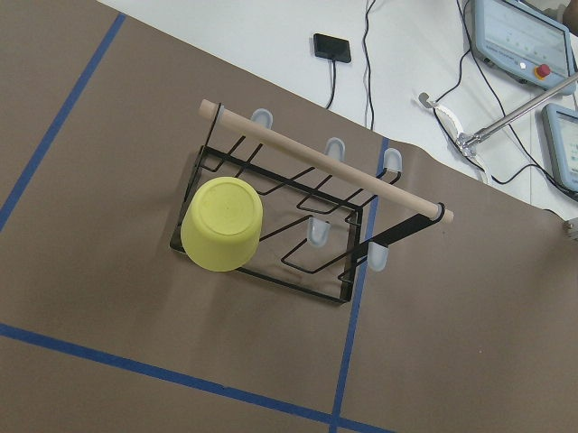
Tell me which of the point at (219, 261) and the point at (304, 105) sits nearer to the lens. The point at (219, 261) is closer to the camera.
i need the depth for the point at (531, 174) The depth is 0.896 m.
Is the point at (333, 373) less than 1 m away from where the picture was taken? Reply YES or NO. YES
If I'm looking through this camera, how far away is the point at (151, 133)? Maybe 0.504 m.
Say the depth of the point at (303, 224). 0.540 m, roughly.
